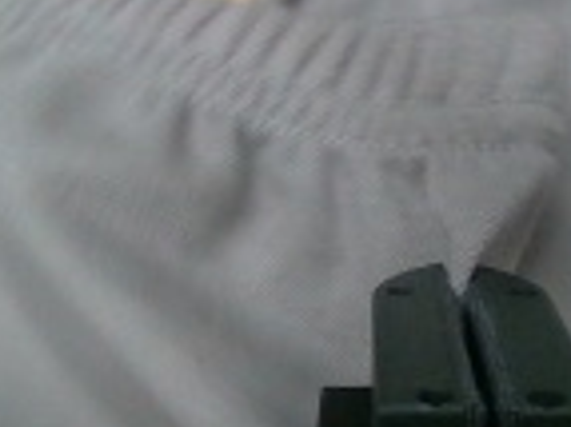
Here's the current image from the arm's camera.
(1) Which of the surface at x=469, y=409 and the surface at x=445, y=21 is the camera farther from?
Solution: The surface at x=445, y=21
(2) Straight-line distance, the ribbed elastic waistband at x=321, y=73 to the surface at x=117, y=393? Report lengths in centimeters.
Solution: 5.6 cm
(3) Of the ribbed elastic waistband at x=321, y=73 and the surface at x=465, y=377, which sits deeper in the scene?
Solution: The ribbed elastic waistband at x=321, y=73
